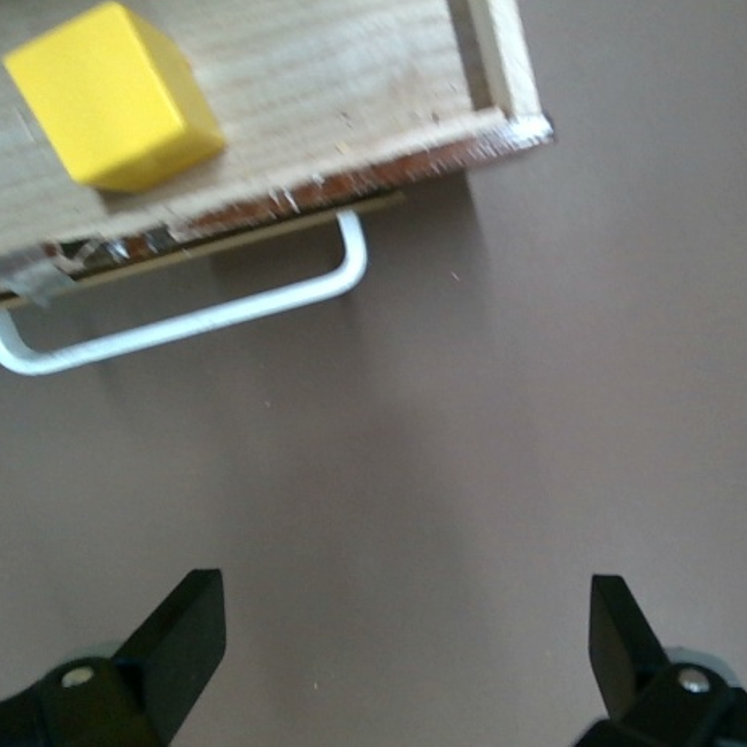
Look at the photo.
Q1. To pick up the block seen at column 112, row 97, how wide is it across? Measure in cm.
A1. 7

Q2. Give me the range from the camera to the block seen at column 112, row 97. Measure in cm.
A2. 23

